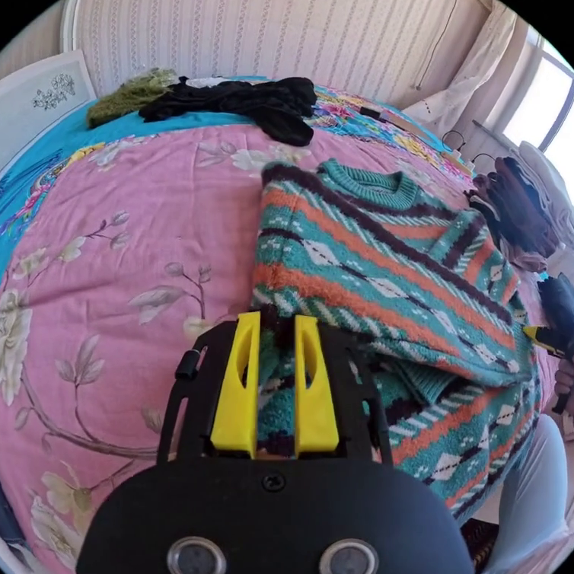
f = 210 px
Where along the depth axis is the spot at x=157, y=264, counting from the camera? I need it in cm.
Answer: Roughly 18.2 cm from the viewpoint.
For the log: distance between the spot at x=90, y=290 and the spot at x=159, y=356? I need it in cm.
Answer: My estimate is 11.0 cm.
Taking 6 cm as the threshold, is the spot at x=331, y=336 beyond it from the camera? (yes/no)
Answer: Yes
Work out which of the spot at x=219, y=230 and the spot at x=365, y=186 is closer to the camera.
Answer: The spot at x=219, y=230 is nearer.
